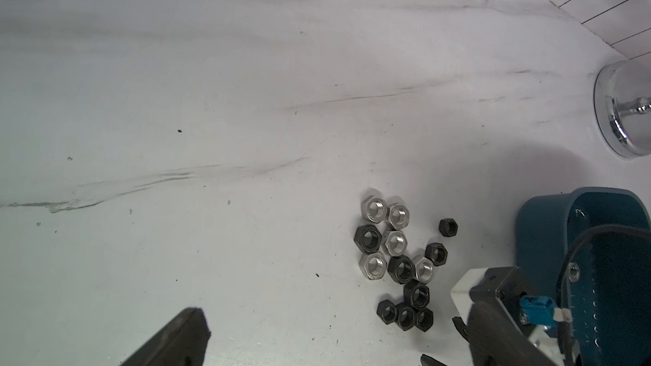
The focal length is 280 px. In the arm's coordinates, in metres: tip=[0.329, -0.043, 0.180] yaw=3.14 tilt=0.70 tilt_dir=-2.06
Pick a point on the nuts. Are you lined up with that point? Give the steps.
Nuts: at (400, 261)
Where the gripper would land, going straight down: (258, 245)
Offset right in the picture ≈ 0.139 m
Offset up in the picture ≈ -0.022 m
Picture right, in the arm's axes = (cos(yaw), sin(yaw)) = (cos(3.14), sin(3.14)) = (-1.000, 0.002)
Picture up, in the arm's axes = (-sin(yaw), cos(yaw)) = (-0.002, -1.000)
Move = offset right * picture right + offset up * picture up = 0.139 * (-1.000, 0.002) + (-0.022) * (-0.002, -1.000) = (-0.139, 0.022) m
Goal = tip + move = (0.329, -0.043) + (-0.139, 0.022) = (0.190, -0.021) m
Distance to move = sqrt((-0.139)^2 + 0.022^2) = 0.141 m
Lined up (within 0.02 m)? 0.141 >= 0.02, so no
